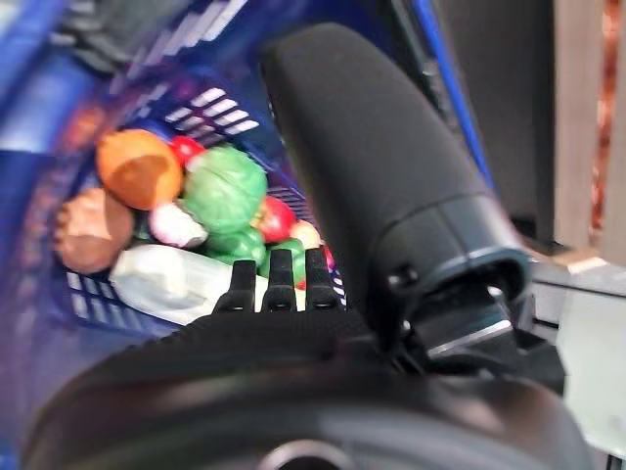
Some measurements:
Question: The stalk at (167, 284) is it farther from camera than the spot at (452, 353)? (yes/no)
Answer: yes

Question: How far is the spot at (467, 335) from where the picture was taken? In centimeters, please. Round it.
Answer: 5 centimeters

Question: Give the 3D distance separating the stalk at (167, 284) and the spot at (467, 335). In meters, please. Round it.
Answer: 0.26 meters

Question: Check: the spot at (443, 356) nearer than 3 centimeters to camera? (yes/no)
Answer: no

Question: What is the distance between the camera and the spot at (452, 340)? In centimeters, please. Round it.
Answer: 5 centimeters

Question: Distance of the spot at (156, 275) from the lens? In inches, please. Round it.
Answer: 10 inches

